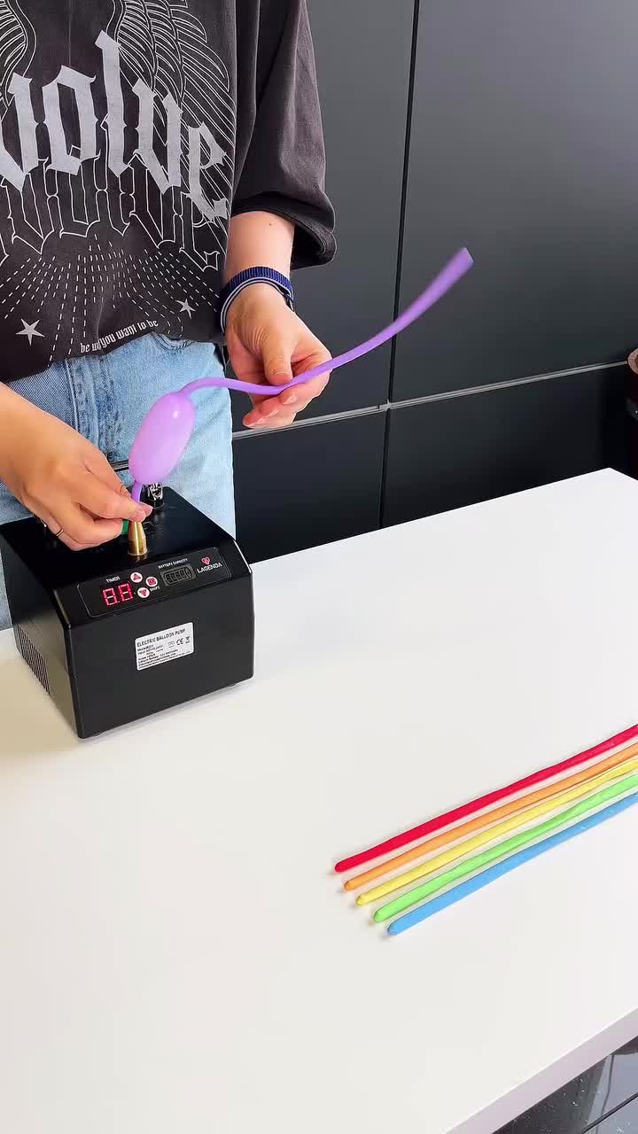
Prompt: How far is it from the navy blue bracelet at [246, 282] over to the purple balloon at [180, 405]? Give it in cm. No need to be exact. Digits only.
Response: 27

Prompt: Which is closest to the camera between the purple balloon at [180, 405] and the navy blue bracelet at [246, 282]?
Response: purple balloon

